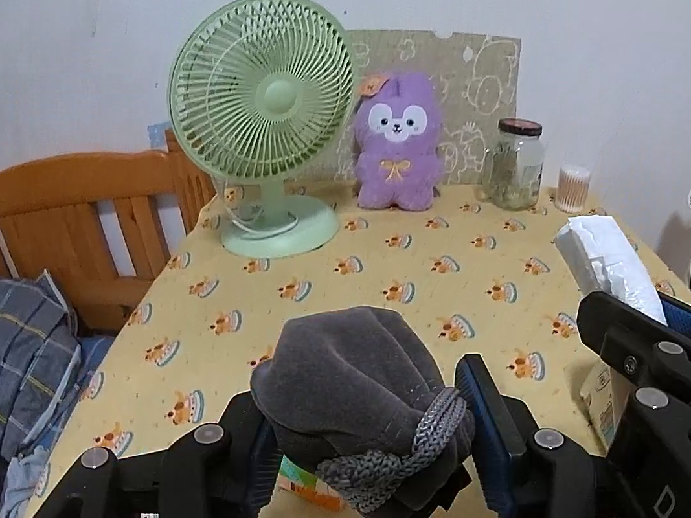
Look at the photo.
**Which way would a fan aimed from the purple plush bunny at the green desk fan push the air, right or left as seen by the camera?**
left

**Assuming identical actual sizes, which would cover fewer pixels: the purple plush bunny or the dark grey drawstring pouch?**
the purple plush bunny

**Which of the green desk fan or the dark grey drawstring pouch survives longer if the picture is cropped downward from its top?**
the dark grey drawstring pouch

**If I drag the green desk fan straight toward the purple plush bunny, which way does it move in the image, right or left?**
right

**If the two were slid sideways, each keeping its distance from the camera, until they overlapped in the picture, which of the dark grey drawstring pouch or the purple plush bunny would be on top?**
the dark grey drawstring pouch

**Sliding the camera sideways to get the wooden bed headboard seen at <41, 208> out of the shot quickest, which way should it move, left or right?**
right

